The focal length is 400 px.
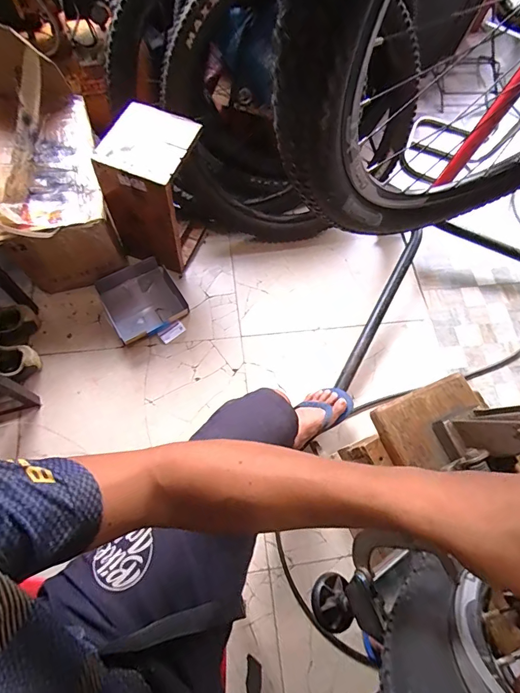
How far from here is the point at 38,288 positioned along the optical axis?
1.129m

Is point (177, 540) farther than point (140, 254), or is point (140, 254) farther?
point (140, 254)

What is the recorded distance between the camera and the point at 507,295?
4.194ft

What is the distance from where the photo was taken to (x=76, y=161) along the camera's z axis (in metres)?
1.030

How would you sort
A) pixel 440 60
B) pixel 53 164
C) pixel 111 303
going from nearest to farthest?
1. pixel 53 164
2. pixel 111 303
3. pixel 440 60

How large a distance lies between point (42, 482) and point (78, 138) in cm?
109.2

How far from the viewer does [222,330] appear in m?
1.181

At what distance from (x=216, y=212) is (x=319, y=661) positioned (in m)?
1.197

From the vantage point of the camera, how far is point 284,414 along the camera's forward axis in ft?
1.955

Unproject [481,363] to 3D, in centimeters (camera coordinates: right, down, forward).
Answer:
(65.4, 4.7, 118.4)

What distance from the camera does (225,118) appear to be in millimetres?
1141

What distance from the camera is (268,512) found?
12.60 inches

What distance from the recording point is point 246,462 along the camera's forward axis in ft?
1.090

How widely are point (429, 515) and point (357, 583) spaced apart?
221 mm

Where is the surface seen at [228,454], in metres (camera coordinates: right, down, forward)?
(-0.027, 0.090, 0.341)

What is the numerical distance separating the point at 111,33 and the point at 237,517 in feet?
3.789

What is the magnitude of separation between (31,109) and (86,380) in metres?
0.666

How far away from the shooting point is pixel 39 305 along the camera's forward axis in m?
1.133

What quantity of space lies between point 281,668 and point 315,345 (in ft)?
2.505

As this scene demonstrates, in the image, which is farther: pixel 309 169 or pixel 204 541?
pixel 204 541

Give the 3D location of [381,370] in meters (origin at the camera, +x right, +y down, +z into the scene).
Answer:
(0.357, 0.069, 1.177)

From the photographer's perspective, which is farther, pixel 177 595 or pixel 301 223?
pixel 301 223

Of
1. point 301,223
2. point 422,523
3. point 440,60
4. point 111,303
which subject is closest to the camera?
point 422,523
